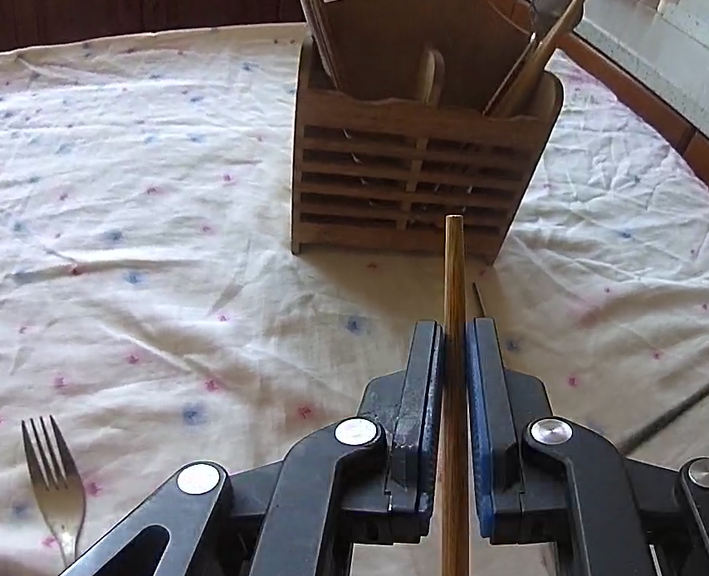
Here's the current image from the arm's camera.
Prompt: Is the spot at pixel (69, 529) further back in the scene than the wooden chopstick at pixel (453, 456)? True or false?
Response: True

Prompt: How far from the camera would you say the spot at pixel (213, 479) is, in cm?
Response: About 7.6cm.

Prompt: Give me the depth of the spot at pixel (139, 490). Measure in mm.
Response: Roughly 220mm from the viewpoint.

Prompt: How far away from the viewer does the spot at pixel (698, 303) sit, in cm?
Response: Its depth is about 34.2cm.

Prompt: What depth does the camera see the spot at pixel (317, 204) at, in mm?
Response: It's 308mm away.

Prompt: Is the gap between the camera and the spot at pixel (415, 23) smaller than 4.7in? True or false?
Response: False

